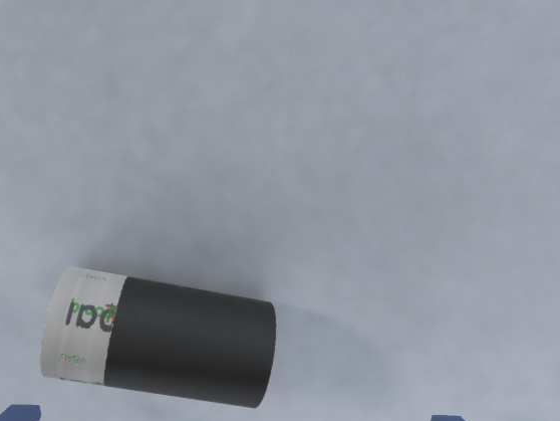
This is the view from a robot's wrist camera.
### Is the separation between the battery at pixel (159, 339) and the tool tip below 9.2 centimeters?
Yes

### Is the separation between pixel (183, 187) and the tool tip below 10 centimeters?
Yes

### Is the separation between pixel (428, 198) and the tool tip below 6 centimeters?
No

